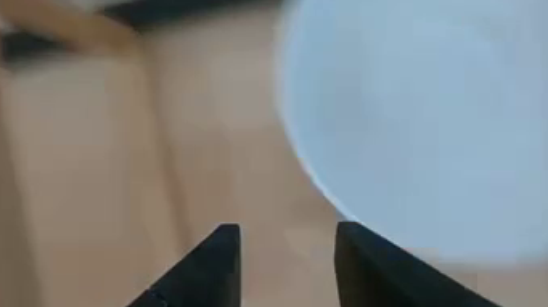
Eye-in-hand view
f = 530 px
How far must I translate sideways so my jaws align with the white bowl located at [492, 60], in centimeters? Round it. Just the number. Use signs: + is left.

-11

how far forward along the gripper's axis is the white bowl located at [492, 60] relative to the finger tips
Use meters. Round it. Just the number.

0.15

